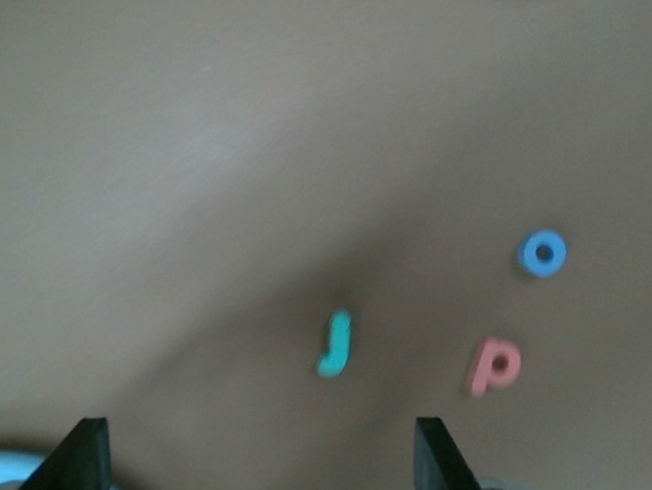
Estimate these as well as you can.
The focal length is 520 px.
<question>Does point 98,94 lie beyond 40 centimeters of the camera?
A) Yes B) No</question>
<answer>B</answer>
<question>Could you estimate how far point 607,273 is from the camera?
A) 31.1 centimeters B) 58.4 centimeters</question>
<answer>A</answer>
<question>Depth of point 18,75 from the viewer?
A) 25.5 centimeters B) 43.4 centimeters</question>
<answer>A</answer>
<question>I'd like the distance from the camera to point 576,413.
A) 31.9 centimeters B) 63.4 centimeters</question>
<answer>A</answer>
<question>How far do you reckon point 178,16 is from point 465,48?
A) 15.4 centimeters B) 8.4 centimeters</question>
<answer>A</answer>
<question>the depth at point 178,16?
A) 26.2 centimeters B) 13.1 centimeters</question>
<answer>A</answer>
